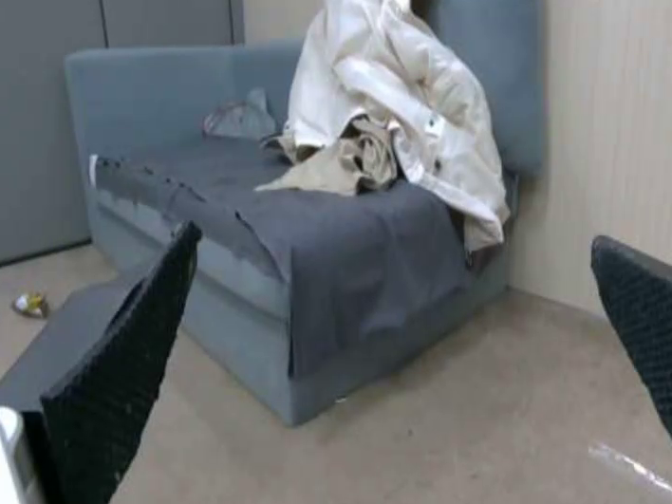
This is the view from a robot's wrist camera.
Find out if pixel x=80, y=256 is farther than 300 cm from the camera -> no
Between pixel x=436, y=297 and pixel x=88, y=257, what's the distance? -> 135.5 cm
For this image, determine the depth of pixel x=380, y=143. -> 101.5 cm
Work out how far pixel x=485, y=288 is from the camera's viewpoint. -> 117.3 cm
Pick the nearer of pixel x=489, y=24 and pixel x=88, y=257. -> pixel x=489, y=24
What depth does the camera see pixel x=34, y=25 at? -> 163.0 cm
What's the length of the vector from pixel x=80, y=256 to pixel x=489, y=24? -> 152.6 cm
